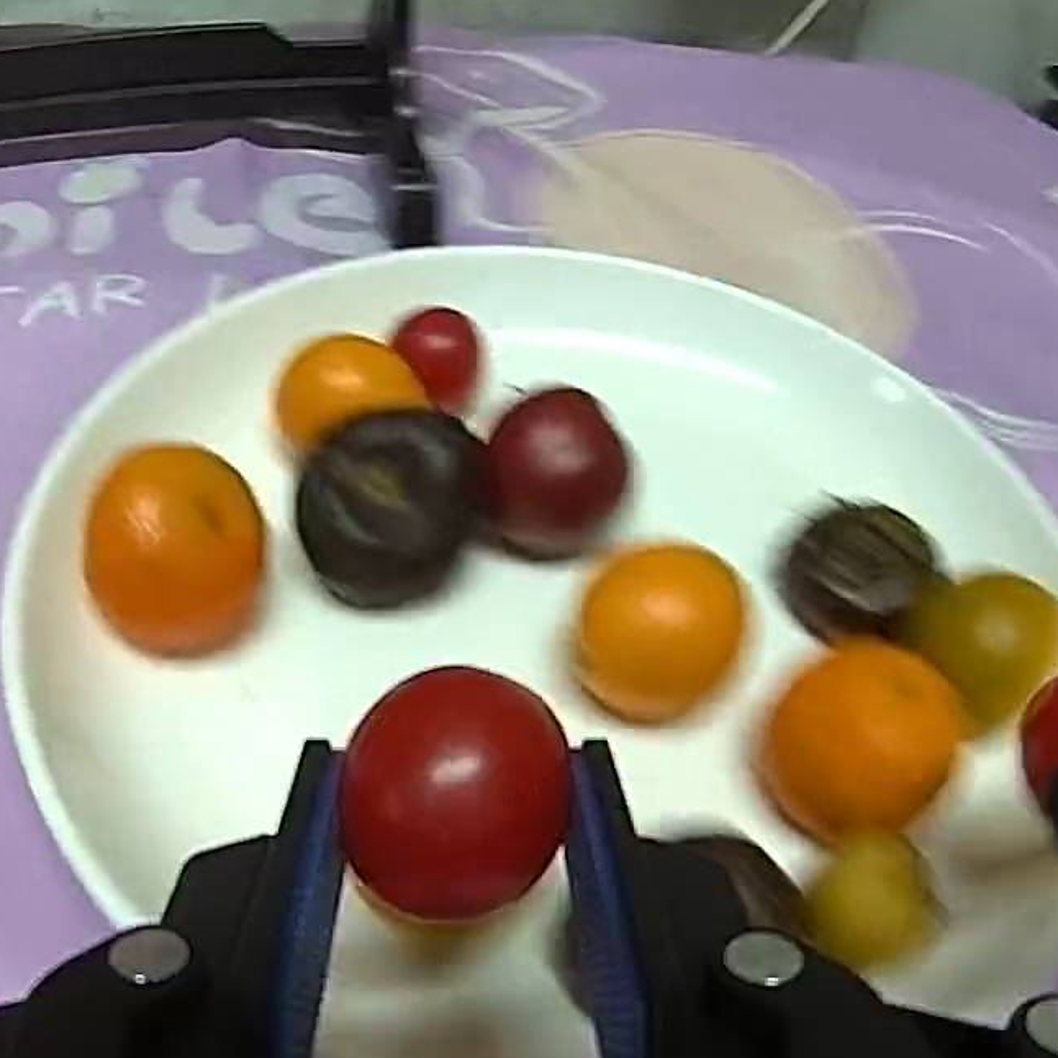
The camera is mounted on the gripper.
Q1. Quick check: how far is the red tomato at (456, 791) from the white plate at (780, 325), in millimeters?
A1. 231 mm

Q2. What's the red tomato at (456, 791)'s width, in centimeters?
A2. 2.6 cm

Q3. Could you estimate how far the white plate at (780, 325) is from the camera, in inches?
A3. 11.6 in

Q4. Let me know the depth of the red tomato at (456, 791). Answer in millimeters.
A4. 106 mm

